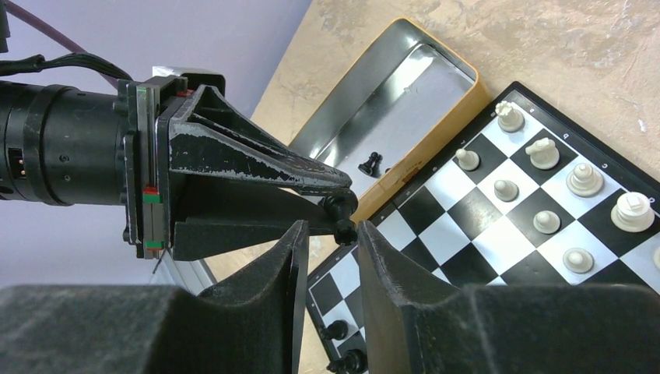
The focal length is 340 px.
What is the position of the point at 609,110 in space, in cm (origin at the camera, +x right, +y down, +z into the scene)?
(19.5, -5.9, 23.9)

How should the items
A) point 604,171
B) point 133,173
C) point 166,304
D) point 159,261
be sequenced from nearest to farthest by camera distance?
point 166,304
point 133,173
point 604,171
point 159,261

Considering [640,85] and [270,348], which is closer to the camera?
[270,348]

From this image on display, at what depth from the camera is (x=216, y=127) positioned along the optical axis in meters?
0.15

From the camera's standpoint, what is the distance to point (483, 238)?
0.843 ft

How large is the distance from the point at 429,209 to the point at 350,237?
0.14 meters

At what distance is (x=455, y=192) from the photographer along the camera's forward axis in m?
0.28

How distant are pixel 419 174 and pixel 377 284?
234 mm

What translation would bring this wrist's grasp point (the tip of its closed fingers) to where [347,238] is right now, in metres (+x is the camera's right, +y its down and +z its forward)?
(0.007, 0.007, 0.014)

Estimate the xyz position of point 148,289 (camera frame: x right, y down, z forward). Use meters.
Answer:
(-0.019, 0.010, 0.034)

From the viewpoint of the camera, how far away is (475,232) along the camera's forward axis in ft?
0.86

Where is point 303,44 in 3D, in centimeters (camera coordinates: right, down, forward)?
(-4.7, -20.8, 47.4)

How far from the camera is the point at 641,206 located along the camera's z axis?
0.568 ft

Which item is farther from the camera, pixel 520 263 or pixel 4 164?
pixel 520 263

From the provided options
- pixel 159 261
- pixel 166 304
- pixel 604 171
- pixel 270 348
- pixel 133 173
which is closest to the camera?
pixel 166 304

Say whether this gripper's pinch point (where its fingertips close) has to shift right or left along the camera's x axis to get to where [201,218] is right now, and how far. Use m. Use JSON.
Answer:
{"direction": "left", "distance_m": 0.059}

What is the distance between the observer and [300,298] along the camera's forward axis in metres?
0.11

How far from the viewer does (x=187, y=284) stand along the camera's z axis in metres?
0.52

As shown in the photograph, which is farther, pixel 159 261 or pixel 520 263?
pixel 159 261

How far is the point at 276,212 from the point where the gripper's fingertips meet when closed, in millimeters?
32

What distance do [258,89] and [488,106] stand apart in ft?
1.19

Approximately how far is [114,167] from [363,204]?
198mm

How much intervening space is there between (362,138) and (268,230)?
22.9 centimetres

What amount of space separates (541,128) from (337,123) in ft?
0.66

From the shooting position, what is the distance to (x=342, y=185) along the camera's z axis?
164mm

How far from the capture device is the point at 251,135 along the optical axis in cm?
18.6

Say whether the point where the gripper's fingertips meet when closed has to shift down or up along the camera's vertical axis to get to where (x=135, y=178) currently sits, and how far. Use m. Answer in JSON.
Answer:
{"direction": "up", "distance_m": 0.021}
